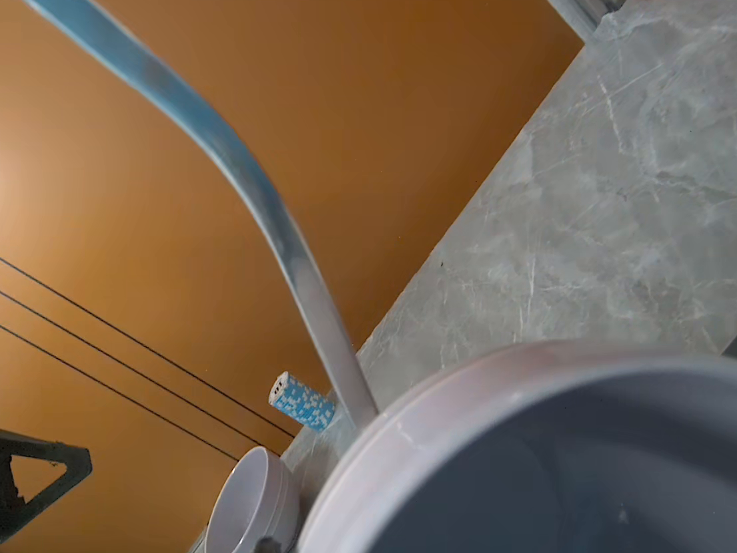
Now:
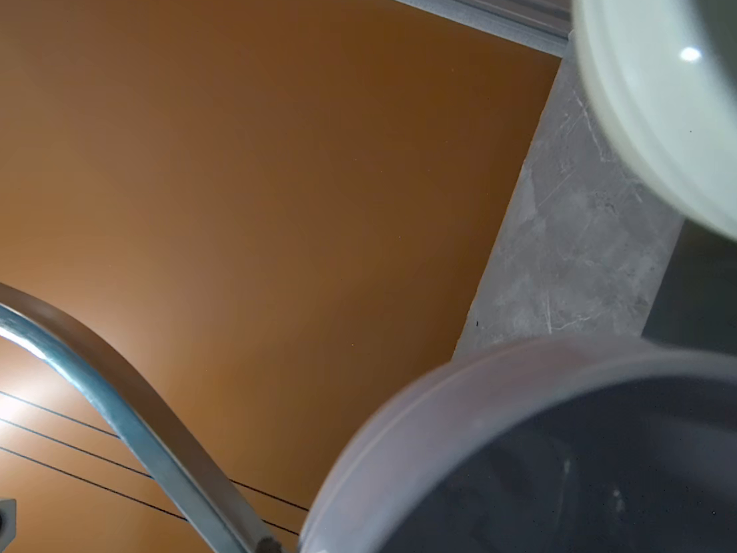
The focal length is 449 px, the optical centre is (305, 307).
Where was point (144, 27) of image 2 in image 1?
out of view
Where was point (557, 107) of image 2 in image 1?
[574, 85]
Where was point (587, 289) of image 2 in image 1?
[581, 262]
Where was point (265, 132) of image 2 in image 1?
out of view
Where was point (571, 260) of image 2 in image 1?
[567, 232]
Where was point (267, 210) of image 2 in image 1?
[262, 76]
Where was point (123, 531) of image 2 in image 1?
[14, 377]
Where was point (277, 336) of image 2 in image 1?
[237, 217]
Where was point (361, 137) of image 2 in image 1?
[381, 36]
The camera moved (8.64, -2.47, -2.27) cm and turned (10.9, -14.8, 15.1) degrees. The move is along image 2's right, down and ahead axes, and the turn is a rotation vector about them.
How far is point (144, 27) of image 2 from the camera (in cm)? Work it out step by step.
Match in image 1: out of view, so can't triangulate
Depth ≈ 55.0 cm
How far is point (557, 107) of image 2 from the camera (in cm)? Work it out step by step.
Match in image 1: (574, 85)
Lens distortion: small, but non-square pixels can throw off triangulation
Depth ≈ 44.0 cm
